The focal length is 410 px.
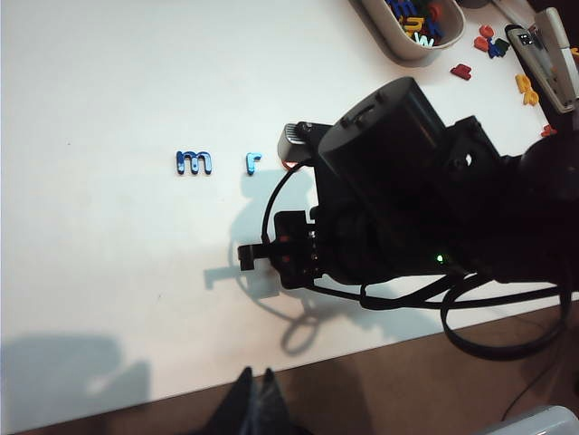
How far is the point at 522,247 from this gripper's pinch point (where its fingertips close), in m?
0.142

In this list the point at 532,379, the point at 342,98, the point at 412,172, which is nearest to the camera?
the point at 412,172

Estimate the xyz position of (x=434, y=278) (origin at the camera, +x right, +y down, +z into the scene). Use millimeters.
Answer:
(155, 68, 464)

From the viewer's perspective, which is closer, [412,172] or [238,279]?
[412,172]

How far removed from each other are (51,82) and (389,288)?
1.313 feet

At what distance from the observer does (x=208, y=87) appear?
0.458 metres

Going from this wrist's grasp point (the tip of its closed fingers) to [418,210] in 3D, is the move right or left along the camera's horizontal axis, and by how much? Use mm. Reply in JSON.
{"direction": "right", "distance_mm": 71}

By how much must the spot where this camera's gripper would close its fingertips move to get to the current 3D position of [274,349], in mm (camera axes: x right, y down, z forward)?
(-12, 83, 287)

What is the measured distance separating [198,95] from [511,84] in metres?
0.482

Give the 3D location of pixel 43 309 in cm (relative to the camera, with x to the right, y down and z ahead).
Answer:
(-20.5, 7.3, 33.4)

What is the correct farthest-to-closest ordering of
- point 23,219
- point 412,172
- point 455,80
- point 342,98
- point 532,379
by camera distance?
point 532,379
point 455,80
point 342,98
point 23,219
point 412,172

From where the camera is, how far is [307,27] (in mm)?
540

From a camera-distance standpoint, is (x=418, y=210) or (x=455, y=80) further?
(x=455, y=80)

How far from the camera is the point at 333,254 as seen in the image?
299 millimetres

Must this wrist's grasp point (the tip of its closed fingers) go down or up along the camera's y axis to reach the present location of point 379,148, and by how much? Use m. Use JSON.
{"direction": "up", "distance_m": 0.072}

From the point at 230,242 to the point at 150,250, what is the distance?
2.89 inches

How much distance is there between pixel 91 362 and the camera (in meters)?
0.331

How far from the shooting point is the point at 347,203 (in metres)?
0.295

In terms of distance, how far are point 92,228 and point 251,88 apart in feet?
0.764

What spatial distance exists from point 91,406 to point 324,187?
0.814 ft

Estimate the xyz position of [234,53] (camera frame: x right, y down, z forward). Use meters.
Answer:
(-0.074, -0.194, 0.487)

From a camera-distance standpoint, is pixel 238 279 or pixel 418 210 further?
pixel 238 279

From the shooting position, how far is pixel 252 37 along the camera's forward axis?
505 millimetres

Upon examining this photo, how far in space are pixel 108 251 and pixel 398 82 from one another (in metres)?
0.283

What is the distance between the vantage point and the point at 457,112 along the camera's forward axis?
575 millimetres

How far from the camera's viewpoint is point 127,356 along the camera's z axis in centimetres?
34.1

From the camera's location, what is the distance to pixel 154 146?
1.356 feet
